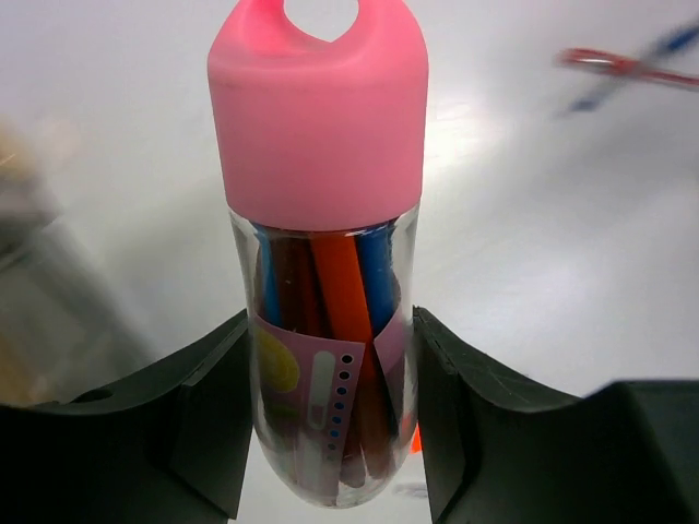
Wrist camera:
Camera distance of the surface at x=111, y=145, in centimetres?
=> approx. 27.9 cm
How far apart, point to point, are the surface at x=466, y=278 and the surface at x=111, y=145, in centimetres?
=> approx. 26.4 cm
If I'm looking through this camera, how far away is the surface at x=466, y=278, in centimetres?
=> approx. 32.2 cm
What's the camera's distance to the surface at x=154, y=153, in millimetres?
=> approx. 283 mm
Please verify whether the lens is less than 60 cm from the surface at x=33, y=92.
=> yes
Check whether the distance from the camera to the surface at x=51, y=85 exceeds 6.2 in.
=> yes
